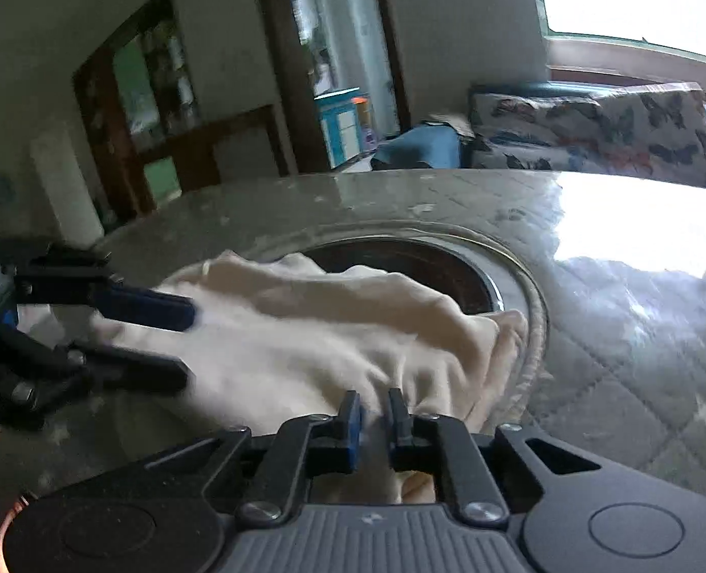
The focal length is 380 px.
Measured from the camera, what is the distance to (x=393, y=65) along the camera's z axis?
5.988 ft

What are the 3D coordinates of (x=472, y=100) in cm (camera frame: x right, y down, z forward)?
(55.4, -89.4, 158.8)

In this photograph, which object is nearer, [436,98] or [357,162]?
[436,98]

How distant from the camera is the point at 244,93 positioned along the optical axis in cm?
236.9

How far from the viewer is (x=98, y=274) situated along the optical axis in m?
0.175

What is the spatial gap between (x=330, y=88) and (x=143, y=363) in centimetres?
410.4

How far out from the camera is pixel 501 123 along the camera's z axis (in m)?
1.491

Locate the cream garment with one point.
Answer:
[320, 344]

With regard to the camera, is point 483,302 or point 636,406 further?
point 483,302

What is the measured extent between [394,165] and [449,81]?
90.5 cm

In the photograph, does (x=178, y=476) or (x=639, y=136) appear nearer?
(x=178, y=476)

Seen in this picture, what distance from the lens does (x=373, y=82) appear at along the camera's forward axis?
3.949 m

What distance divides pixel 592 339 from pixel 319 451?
0.187 meters

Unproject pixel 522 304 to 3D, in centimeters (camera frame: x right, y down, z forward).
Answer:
(11.6, 1.1, 24.1)

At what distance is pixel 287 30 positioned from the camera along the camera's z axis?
6.760 feet

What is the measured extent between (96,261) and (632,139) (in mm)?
1770

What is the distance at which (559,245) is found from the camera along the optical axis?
11.55 inches

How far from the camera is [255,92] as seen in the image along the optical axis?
7.623 feet
